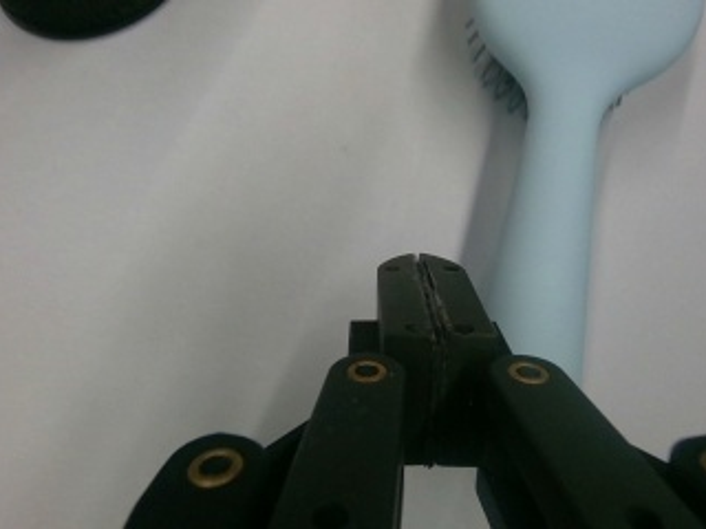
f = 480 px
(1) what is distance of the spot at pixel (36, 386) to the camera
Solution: 154 millimetres
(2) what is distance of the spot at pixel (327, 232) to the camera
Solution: 163 millimetres
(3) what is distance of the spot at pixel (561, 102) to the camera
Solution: 138 millimetres
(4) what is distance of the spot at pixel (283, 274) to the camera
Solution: 159 millimetres
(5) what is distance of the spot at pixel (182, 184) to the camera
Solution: 174 millimetres
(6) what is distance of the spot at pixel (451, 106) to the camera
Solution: 175 millimetres
